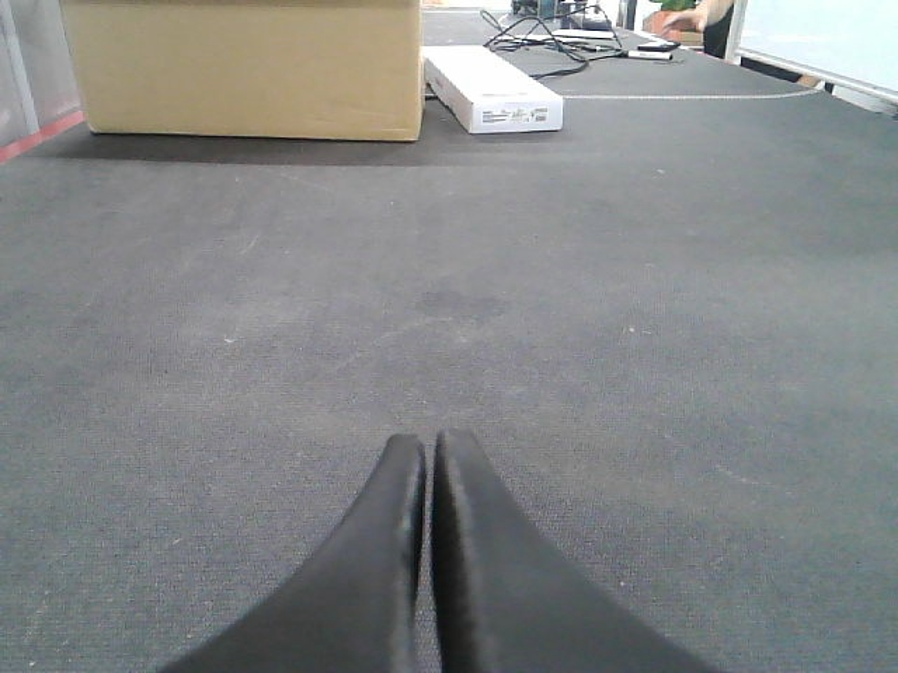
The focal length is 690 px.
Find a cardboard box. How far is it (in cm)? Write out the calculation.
Location: (278, 69)
Edge pixels: (76, 70), (420, 70)
Span in pixels = 420 - 76 = 344 px
True span: about 44.8 cm
Depth = focal length * true span / span in pixels = 690 * 44.8 / 344 = 89.9 cm
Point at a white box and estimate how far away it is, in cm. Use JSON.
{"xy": [494, 98], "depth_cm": 101.0}
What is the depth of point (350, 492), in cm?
34.2
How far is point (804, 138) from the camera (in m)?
0.992
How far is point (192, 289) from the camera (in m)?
0.542
